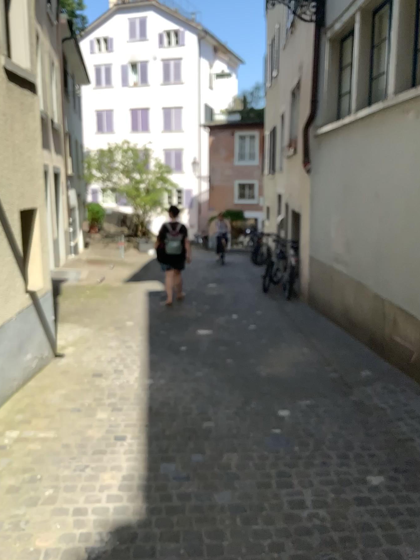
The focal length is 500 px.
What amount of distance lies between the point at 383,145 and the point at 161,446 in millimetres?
3338

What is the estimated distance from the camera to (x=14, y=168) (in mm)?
4277

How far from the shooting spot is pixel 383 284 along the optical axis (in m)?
4.85

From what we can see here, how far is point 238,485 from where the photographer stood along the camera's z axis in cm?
272

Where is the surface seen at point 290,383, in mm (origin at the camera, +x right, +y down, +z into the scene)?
(696, 896, 4377)

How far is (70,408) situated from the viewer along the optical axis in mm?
3791

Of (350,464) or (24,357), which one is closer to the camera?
(350,464)

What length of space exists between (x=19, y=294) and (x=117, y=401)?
47.3 inches

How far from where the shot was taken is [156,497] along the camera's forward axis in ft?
8.56

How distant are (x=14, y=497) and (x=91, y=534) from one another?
0.54m

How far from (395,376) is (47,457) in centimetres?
290

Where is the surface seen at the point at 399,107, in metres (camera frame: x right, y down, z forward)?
(1.66, -1.51, 4.38)

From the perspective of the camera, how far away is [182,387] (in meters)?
4.27

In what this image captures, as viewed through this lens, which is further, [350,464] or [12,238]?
[12,238]

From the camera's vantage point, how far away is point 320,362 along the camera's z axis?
493 centimetres

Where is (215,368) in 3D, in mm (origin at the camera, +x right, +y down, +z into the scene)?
(52, 844, 4779)

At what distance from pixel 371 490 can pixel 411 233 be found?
2364 mm

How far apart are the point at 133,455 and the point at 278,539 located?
109 centimetres

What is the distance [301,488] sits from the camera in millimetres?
2705

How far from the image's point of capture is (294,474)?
2848mm
